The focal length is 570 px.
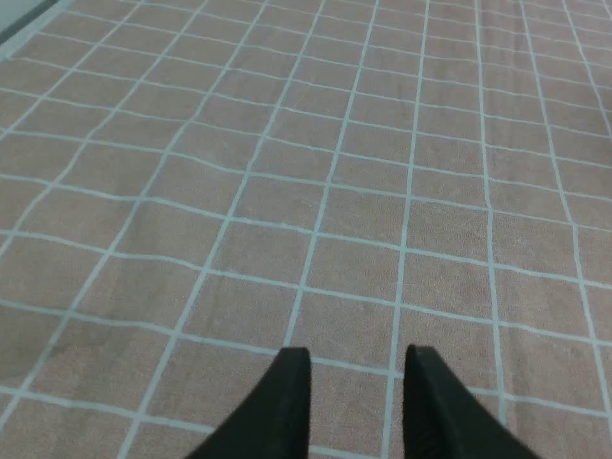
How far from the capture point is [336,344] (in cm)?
26.5

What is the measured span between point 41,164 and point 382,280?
208 millimetres

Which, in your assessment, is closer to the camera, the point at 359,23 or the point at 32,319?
the point at 32,319

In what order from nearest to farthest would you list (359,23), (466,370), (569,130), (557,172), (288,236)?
(466,370)
(288,236)
(557,172)
(569,130)
(359,23)

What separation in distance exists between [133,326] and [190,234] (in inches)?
2.46

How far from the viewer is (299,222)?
32.2cm

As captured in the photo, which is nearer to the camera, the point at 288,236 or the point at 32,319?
the point at 32,319

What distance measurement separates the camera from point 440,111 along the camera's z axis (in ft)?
1.373

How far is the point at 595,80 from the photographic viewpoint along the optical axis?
476 mm

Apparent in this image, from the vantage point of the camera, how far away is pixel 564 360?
267mm

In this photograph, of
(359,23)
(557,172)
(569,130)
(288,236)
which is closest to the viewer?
(288,236)

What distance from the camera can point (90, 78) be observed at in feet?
1.350

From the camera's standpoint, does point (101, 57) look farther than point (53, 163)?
Yes

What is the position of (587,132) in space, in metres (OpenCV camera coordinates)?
(0.206, -0.071, 0.415)

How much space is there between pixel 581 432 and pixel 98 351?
0.211 meters

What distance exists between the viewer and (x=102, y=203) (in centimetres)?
32.4

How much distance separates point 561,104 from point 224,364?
340 millimetres

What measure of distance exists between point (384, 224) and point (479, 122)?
0.139 m

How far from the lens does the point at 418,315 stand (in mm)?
280

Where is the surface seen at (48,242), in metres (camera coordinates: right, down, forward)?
(-0.130, 0.007, 0.300)

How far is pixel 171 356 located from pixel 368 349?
0.088m

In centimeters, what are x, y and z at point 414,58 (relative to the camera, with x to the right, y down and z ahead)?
(8.9, -14.0, 47.2)

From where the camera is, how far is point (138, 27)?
18.47 inches
